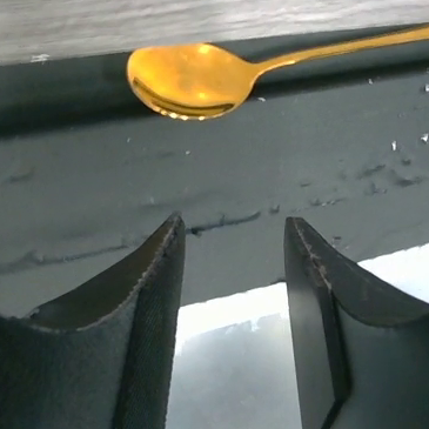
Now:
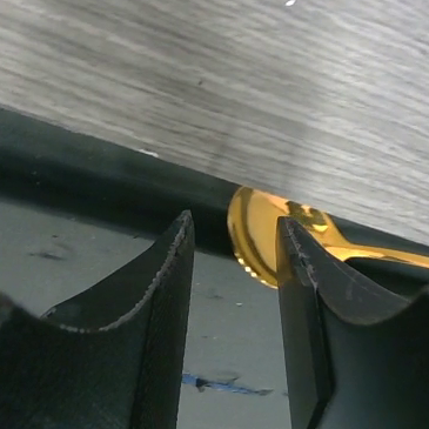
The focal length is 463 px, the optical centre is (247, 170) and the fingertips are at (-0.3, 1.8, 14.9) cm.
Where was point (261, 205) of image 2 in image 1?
[150, 59]
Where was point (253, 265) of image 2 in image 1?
[171, 109]
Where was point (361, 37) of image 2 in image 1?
out of view
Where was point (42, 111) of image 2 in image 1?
out of view
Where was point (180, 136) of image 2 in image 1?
[55, 32]
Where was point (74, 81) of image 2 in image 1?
out of view
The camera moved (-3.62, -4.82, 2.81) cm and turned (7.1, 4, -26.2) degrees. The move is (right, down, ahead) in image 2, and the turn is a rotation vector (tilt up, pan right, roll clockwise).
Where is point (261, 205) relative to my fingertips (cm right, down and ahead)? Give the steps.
In image 1: (150, 59)
Lens distortion: small
Corrected for the turn = (150, 59) rotated by (-7.1, -4, 26.2) degrees = (166, 77)
Shift in y = 77 - 205 = -128 px
Pixels from centre = 77 - 170 = -93 px
Depth = (focal length · move down - pixels from centre · move ahead) / shift = (463 · (-4.82) - (-93) · 2.81) / (-128) = (-2231.66 - (-261.33)) / (-128) = -1970.33 / (-128) = 15.4 cm
Right of the camera = (x - centre x) · depth / focal length = (261 - 247) · 15.4 / 463 = 0.5 cm
Down from the camera = (y - centre y) · depth / focal length = (205 - 170) · 15.4 / 463 = 1.2 cm
Offset = (right, down, depth) - fingertips = (0.5, 1.2, 15.4) - (-0.3, 1.8, 14.9) = (0.8, -0.6, 0.5) cm
Between the fingers? maybe
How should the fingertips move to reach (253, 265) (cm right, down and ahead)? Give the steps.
In image 1: (171, 109)
Lens distortion: small
Corrected for the turn = (171, 109) rotated by (-7.1, -4, 26.2) degrees = (162, 130)
Shift in y = 130 - 265 = -135 px
Pixels from centre = 130 - 170 = -40 px
Depth = (focal length · move down - pixels from centre · move ahead) / shift = (463 · (-4.82) - (-40) · 2.81) / (-135) = (-2231.66 - (-112.4)) / (-135) = -2119.26 / (-135) = 15.7 cm
Right of the camera = (x - centre x) · depth / focal length = (253 - 247) · 15.7 / 463 = 0.2 cm
Down from the camera = (y - centre y) · depth / focal length = (265 - 170) · 15.7 / 463 = 3.2 cm
Offset = (right, down, depth) - fingertips = (0.2, 3.2, 15.7) - (-0.3, 1.8, 14.9) = (0.5, 1.4, 0.8) cm
Between the fingers? maybe
